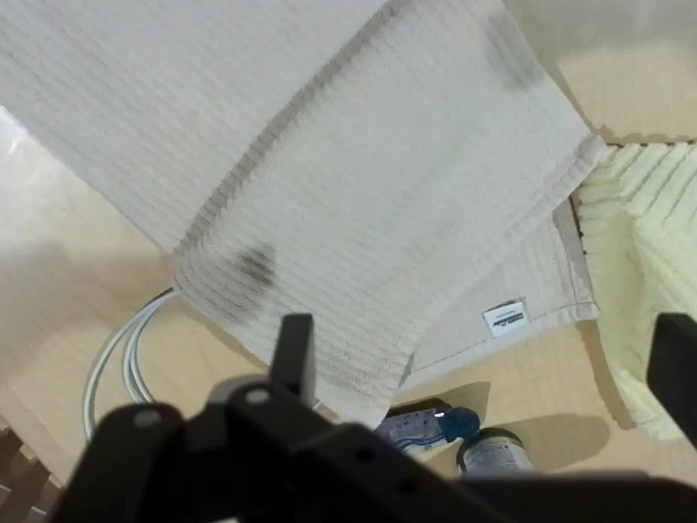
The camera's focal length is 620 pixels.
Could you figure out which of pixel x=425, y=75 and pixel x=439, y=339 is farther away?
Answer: Pixel x=439, y=339
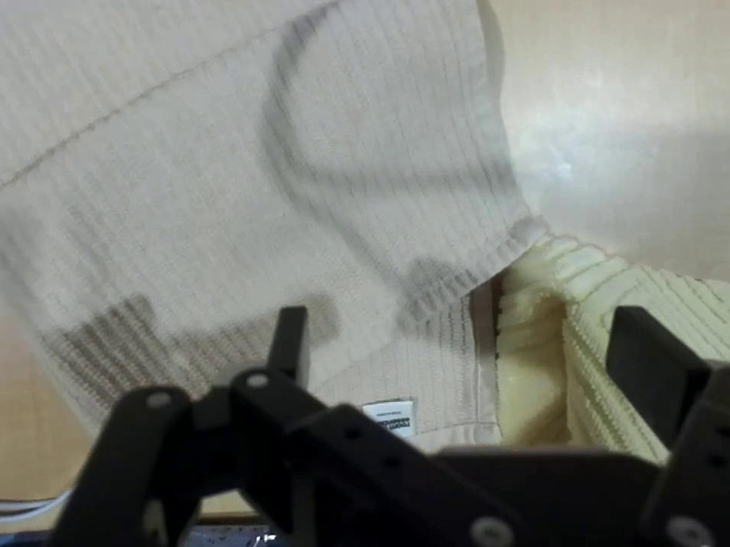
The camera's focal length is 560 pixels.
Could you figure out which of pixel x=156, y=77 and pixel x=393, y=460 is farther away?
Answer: Pixel x=156, y=77
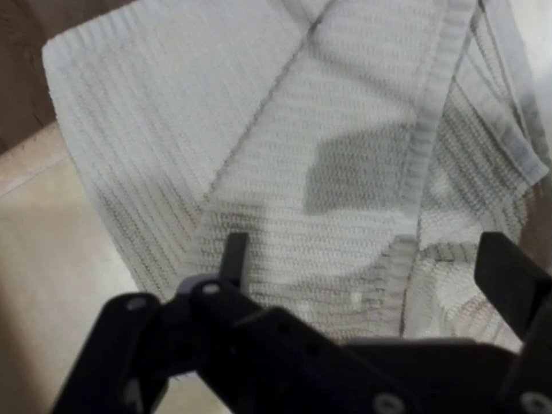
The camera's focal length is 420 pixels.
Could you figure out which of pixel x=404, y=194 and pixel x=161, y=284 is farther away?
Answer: Pixel x=161, y=284
